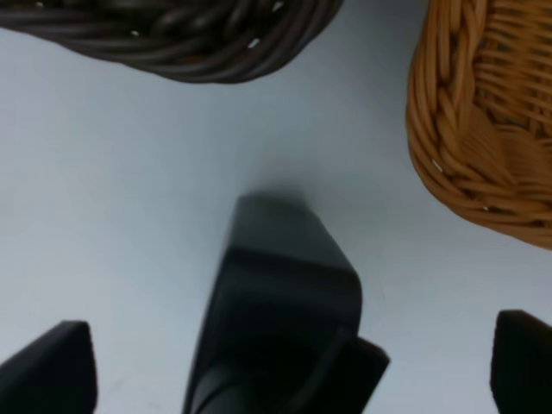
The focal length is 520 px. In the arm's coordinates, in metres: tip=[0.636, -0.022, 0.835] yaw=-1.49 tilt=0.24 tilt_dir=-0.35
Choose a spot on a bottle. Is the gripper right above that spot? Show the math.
Bottle: at (276, 294)
Spot straight below the gripper: (295, 343)
Error right in the image ≈ -0.004 m
Error up in the image ≈ 0.010 m
Image right, in the arm's axes = (cos(yaw), sin(yaw)) = (cos(-1.49), sin(-1.49)) = (0.081, -0.997)
Image up, in the arm's axes = (-sin(yaw), cos(yaw)) = (0.997, 0.081)
Move = error right × image right + error up × image up = -0.004 × (0.081, -0.997) + 0.010 × (0.997, 0.081) = (0.010, 0.005) m
Goal = tip + move = (0.636, -0.022) + (0.010, 0.005) = (0.646, -0.017) m
Length of the move = √(0.010² + 0.005²) = 0.011 m
Lined up (within 0.02 m)? 0.011 < 0.02, so yes
